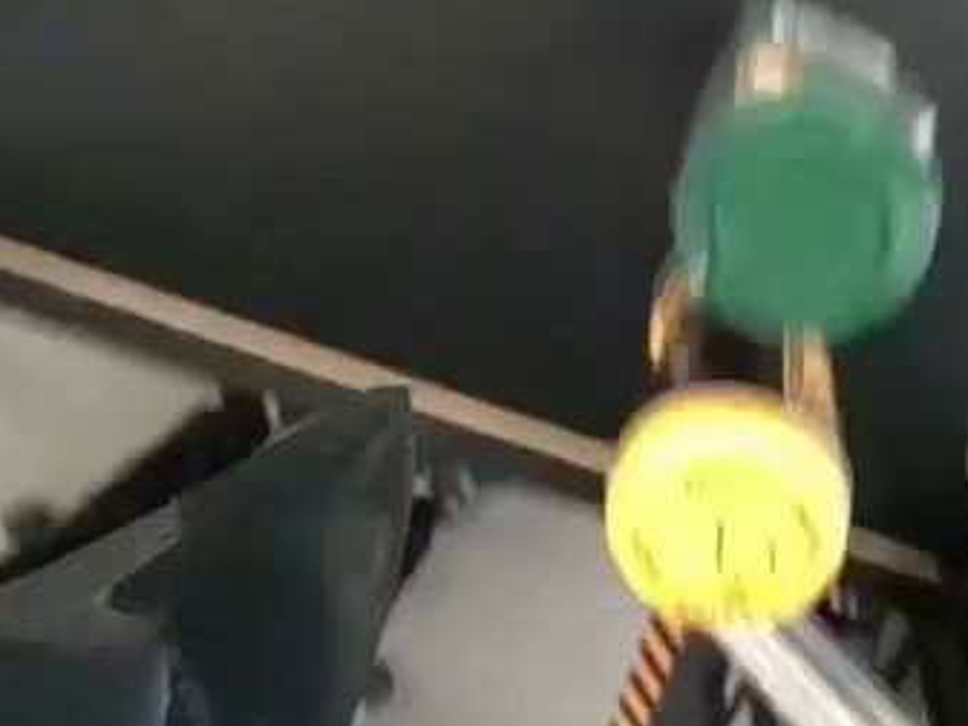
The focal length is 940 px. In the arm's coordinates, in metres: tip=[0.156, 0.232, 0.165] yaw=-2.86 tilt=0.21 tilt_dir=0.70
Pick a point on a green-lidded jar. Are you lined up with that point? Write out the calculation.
Green-lidded jar: pixel (810, 177)
Going straight down, the gripper lands at: (739, 211)
Offset right in the picture ≈ 0.012 m
Offset up in the picture ≈ 0.007 m
Picture right, in the arm's axes = (cos(yaw), sin(yaw)) = (cos(-2.86), sin(-2.86)) = (-0.961, -0.278)
Picture up, in the arm's axes = (-sin(yaw), cos(yaw)) = (0.278, -0.961)
Move = offset right * picture right + offset up * picture up = 0.012 * (-0.961, -0.278) + 0.007 * (0.278, -0.961) = (-0.010, -0.010) m
Goal = tip + move = (0.156, 0.232) + (-0.010, -0.010) = (0.146, 0.222) m
Distance to move = sqrt((-0.010)^2 + (-0.010)^2) = 0.014 m
Lined up (within 0.02 m)? 0.014 < 0.02, so yes
